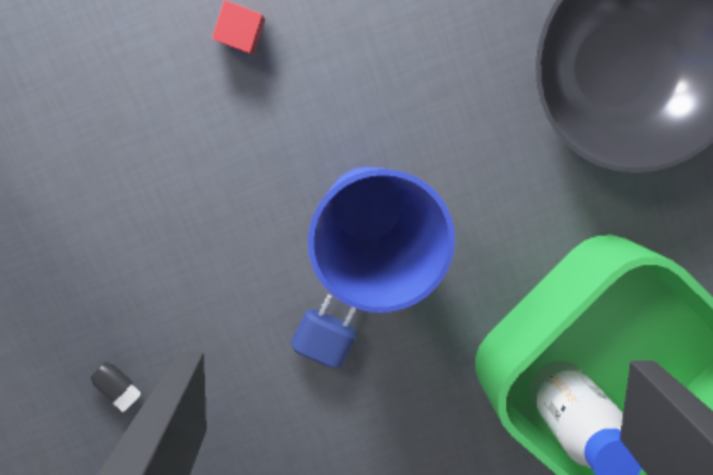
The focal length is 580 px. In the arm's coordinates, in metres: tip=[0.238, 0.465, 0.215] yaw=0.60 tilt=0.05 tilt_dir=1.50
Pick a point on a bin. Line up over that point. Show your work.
Bin: pixel (606, 347)
Going straight down, the gripper lands at: (354, 202)
Offset right in the image ≈ 0.188 m
Offset up in the image ≈ -0.108 m
Image right, in the arm's axes = (cos(yaw), sin(yaw)) = (cos(0.60), sin(0.60)) = (0.825, 0.565)
Image up, in the arm's axes = (-sin(yaw), cos(yaw)) = (-0.565, 0.825)
Move = offset right × image right + offset up × image up = 0.188 × (0.825, 0.565) + (-0.108) × (-0.565, 0.825) = (0.216, 0.017) m
New position = tip + move = (0.238, 0.465) + (0.216, 0.017) = (0.454, 0.482) m
Distance to move = √(0.216² + 0.017²) = 0.217 m
Lined up before moving (within 0.02 m)? 0.217 ≥ 0.02, so no
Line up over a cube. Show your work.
Cube: pixel (238, 28)
Going straight down, the gripper lands at: (354, 202)
Offset right in the image ≈ -0.075 m
Offset up in the image ≈ 0.113 m
Image right, in the arm's axes = (cos(yaw), sin(yaw)) = (cos(0.60), sin(0.60)) = (0.825, 0.565)
Image up, in the arm's axes = (-sin(yaw), cos(yaw)) = (-0.565, 0.825)
Move = offset right × image right + offset up × image up = -0.075 × (0.825, 0.565) + 0.113 × (-0.565, 0.825) = (-0.126, 0.051) m
New position = tip + move = (0.238, 0.465) + (-0.126, 0.051) = (0.112, 0.516) m
Distance to move = √((-0.126)² + 0.051²) = 0.136 m
Lined up before moving (within 0.02 m)? 0.136 ≥ 0.02, so no
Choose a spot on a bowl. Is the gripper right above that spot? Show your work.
Bowl: pixel (645, 57)
Going straight down, the gripper lands at: (354, 202)
Offset right in the image ≈ 0.194 m
Offset up in the image ≈ 0.101 m
Image right, in the arm's axes = (cos(yaw), sin(yaw)) = (cos(0.60), sin(0.60)) = (0.825, 0.565)
Image up, in the arm's axes = (-sin(yaw), cos(yaw)) = (-0.565, 0.825)
Move = offset right × image right + offset up × image up = 0.194 × (0.825, 0.565) + 0.101 × (-0.565, 0.825) = (0.103, 0.193) m
New position = tip + move = (0.238, 0.465) + (0.103, 0.193) = (0.341, 0.658) m
Distance to move = √(0.103² + 0.193²) = 0.219 m
Lined up (within 0.02 m)? 0.219 ≥ 0.02, so no
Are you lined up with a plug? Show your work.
Plug: pixel (325, 337)
Going straight down, the gripper lands at: (354, 202)
Offset right in the image ≈ -0.019 m
Offset up in the image ≈ -0.092 m
Image right, in the arm's axes = (cos(yaw), sin(yaw)) = (cos(0.60), sin(0.60)) = (0.825, 0.565)
Image up, in the arm's axes = (-sin(yaw), cos(yaw)) = (-0.565, 0.825)
Move = offset right × image right + offset up × image up = -0.019 × (0.825, 0.565) + (-0.092) × (-0.565, 0.825) = (0.036, -0.087) m
New position = tip + move = (0.238, 0.465) + (0.036, -0.087) = (0.274, 0.378) m
Distance to move = √(0.036² + (-0.087)²) = 0.094 m
Lined up (within 0.02 m)? 0.094 ≥ 0.02, so no
